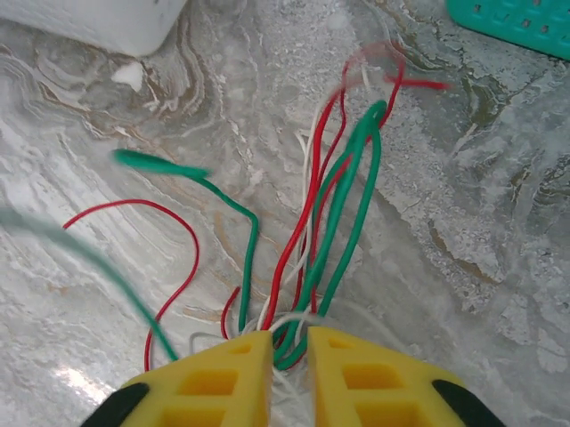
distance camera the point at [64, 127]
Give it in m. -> Estimated at 0.202 m.
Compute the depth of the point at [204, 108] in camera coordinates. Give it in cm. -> I'd estimate 19.5 cm.
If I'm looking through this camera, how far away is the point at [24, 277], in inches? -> Around 7.0 in.
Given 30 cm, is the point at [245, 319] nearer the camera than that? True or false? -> true
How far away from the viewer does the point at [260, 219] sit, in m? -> The point at [260, 219] sits about 0.173 m away.
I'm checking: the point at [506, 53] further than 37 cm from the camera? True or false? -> false
